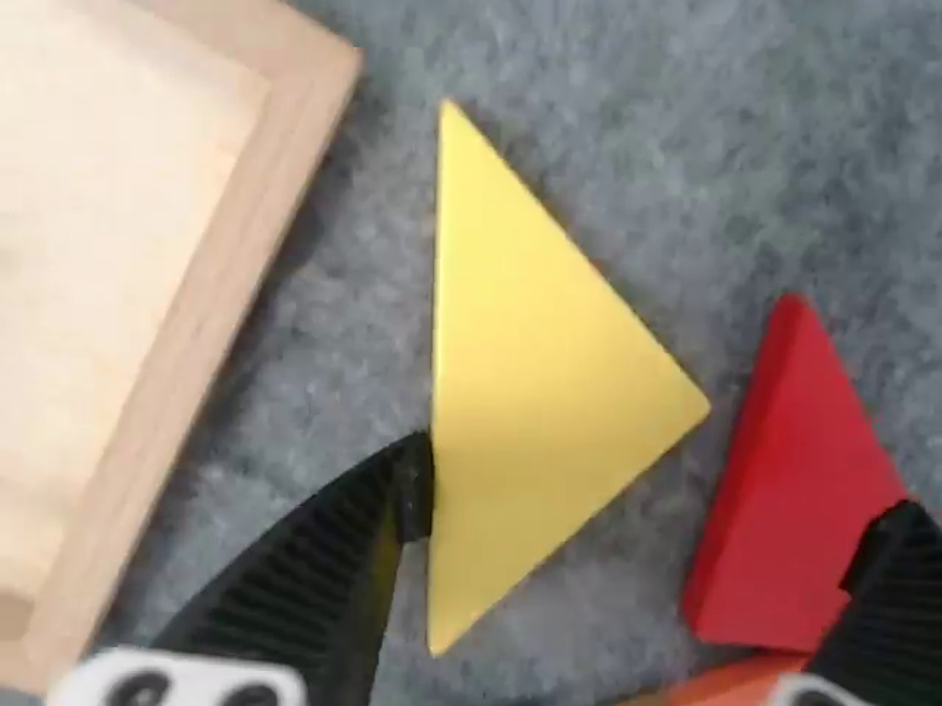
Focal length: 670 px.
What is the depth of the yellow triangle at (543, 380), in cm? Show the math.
Physical span ~ 4.5 cm
Edges: (434, 378), (695, 385)
Span in pixels = sqrt((695 - 434)**2 + (385 - 378)**2) = 261 px
Depth = focal length * physical span / span in pixels = 670 * 4.5 / 261 = 11.6 cm
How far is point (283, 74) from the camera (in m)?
0.096
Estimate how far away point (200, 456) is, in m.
0.120
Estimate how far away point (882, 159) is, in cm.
12.0
